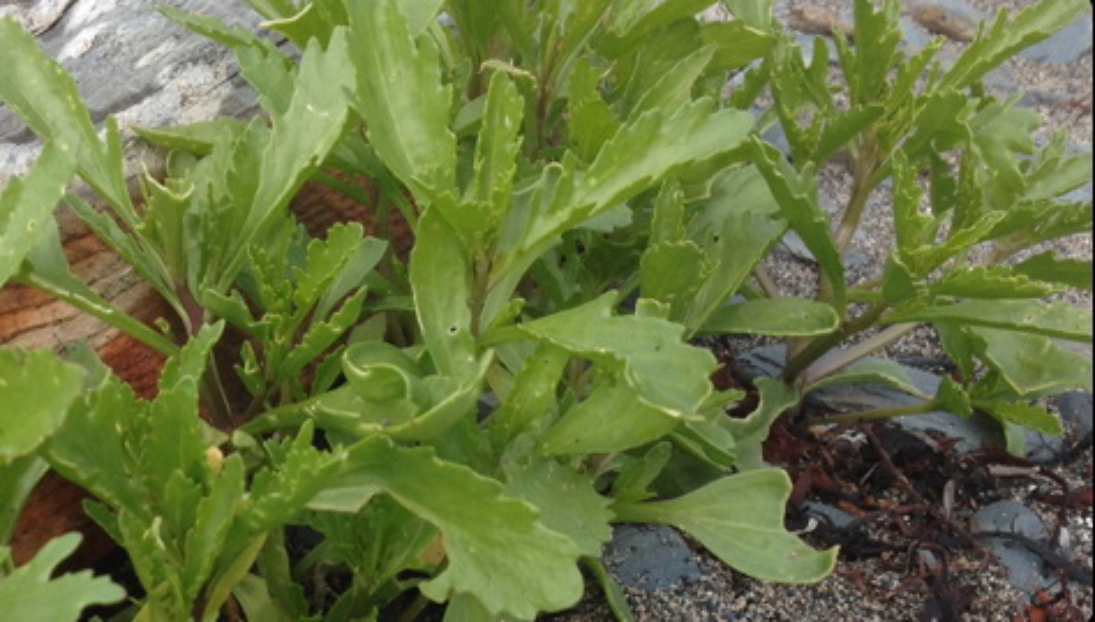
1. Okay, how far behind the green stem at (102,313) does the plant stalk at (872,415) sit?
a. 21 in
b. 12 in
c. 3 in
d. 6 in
d
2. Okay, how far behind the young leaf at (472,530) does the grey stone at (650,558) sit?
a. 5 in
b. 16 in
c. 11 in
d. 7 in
a
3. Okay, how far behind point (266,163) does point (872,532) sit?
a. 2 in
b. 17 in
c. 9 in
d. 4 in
d
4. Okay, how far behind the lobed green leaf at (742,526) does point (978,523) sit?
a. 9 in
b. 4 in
b
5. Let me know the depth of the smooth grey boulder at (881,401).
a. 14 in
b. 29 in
b
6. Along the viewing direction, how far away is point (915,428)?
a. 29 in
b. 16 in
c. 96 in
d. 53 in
a
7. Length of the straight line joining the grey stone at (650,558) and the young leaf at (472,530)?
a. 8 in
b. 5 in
b
